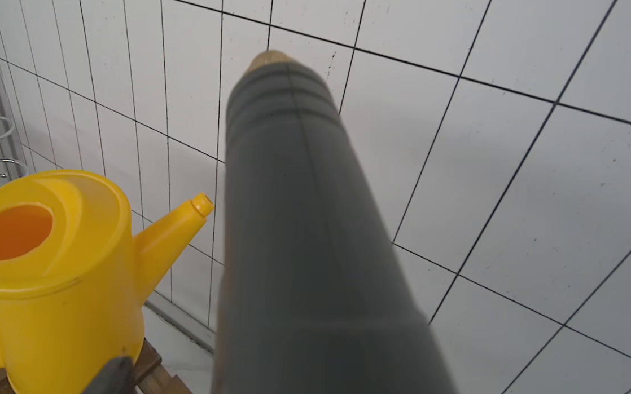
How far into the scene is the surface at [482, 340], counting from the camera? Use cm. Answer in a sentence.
The surface at [482, 340] lies at roughly 40 centimetres from the camera.
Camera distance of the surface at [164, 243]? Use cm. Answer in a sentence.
In camera coordinates, the surface at [164, 243] has a depth of 25 centimetres.
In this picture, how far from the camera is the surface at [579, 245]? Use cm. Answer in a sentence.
From the lens, the surface at [579, 245] is about 32 centimetres away.
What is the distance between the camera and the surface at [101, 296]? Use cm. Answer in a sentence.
In camera coordinates, the surface at [101, 296] has a depth of 20 centimetres.
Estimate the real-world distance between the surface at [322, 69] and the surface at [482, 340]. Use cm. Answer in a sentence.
Taking depth into account, the surface at [322, 69] and the surface at [482, 340] are 28 centimetres apart.
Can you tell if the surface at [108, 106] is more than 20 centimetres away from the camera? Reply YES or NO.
YES
